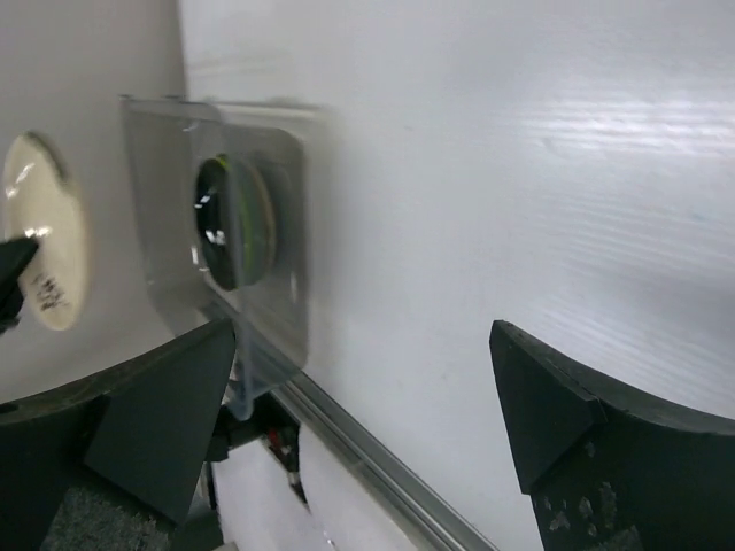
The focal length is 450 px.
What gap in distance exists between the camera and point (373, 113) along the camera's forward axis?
339 mm

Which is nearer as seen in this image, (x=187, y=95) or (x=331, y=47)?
(x=331, y=47)

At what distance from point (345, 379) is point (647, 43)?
0.362 meters

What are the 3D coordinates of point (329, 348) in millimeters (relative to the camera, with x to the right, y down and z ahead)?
(-50, 78, 464)

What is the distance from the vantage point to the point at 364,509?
45.2 centimetres

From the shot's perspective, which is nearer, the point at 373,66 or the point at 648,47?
the point at 648,47

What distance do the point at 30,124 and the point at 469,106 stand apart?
652 mm

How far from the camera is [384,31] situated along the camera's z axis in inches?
12.40

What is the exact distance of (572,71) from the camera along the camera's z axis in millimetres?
216

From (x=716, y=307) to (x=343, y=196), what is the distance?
0.914ft

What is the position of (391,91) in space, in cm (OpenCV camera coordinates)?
(0.9, -12.9, 32.1)

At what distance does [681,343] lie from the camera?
199 millimetres

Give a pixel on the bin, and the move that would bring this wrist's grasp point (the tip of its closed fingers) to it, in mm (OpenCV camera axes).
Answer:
[172,172], offset (-315, -175, 553)

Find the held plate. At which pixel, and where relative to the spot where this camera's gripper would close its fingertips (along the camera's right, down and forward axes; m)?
[46, 248], offset (-0.258, -0.038, 0.205)

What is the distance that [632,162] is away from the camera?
202mm

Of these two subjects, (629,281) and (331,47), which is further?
(331,47)

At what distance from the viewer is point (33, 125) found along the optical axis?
623mm

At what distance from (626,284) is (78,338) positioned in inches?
31.79

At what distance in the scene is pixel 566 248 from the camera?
0.235 meters
